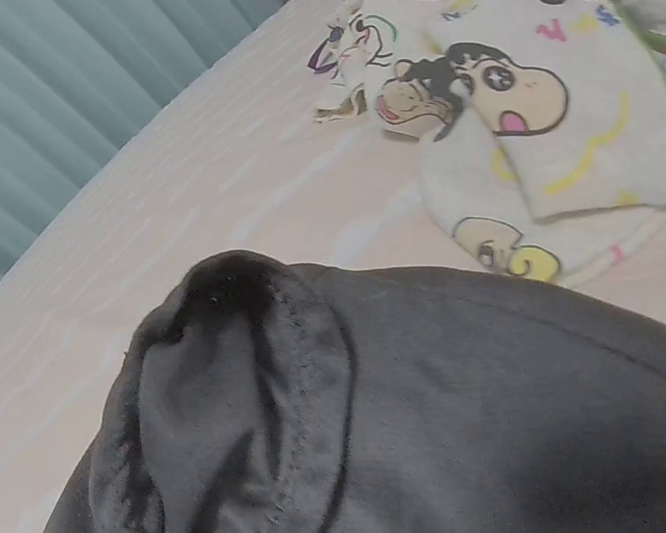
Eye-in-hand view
between the spot at pixel (480, 306) and the spot at pixel (147, 264) which is further from camera
1: the spot at pixel (147, 264) 2: the spot at pixel (480, 306)
Answer: 1
The spot at pixel (179, 61) — depth?
1: 65.1 cm 2: 120.9 cm
Answer: 2
Find the depth of the spot at pixel (125, 521).
1: 15.7 cm 2: 8.4 cm
Answer: 2
